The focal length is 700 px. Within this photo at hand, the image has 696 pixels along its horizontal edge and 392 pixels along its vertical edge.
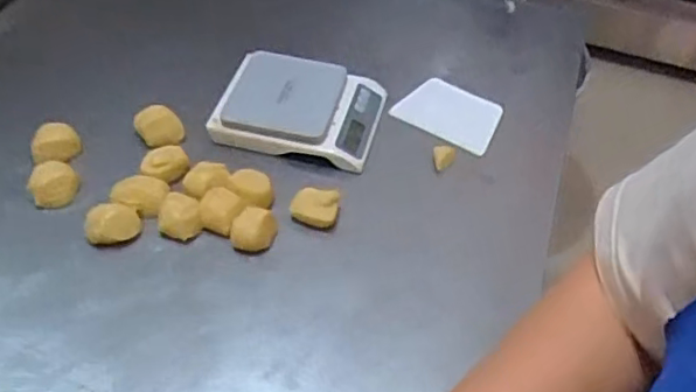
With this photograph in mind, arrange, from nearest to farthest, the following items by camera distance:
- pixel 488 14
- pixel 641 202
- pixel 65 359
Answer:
pixel 641 202
pixel 65 359
pixel 488 14

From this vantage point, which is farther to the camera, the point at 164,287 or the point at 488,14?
the point at 488,14

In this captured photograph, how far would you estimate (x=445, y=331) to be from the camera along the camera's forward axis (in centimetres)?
68.3

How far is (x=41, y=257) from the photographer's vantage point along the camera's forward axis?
74.1 centimetres

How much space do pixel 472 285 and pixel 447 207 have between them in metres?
0.12

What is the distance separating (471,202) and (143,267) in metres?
0.37

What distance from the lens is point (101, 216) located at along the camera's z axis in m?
0.75

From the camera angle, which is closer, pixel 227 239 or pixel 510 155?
pixel 227 239

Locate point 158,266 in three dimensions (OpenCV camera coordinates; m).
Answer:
(-0.191, 0.073, 0.731)

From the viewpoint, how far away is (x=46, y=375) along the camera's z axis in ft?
2.13

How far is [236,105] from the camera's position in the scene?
32.43 inches

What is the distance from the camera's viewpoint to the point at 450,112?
35.51 inches

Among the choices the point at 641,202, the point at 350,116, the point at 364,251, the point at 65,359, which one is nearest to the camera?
the point at 641,202

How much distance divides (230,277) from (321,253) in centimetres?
9.7

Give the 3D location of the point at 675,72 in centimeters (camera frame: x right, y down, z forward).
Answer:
(99.5, -37.3, 207.9)

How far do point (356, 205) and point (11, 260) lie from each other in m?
0.36

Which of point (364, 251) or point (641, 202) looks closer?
point (641, 202)

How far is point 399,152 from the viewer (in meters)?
0.85

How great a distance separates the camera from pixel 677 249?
318 millimetres

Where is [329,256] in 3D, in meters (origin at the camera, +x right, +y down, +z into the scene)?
(-0.018, 0.065, 0.752)

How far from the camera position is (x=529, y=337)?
1.284ft

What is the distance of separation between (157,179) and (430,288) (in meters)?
0.33

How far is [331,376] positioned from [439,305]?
0.14 m
